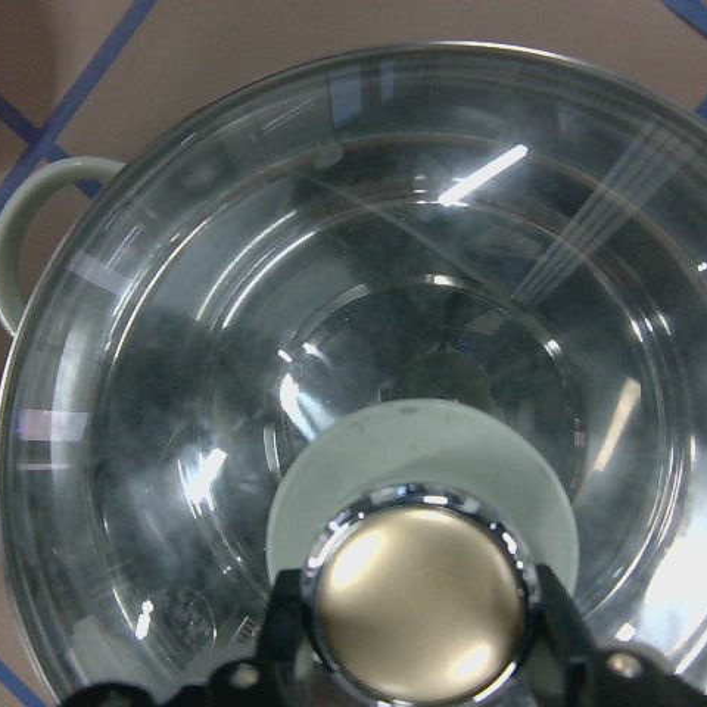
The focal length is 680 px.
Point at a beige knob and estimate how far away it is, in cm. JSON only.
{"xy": [419, 597], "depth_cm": 13.9}
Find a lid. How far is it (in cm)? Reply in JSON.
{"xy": [494, 229], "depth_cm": 24.5}
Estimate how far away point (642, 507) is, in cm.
24.9
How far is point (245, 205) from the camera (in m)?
0.22
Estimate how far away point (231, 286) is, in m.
0.24
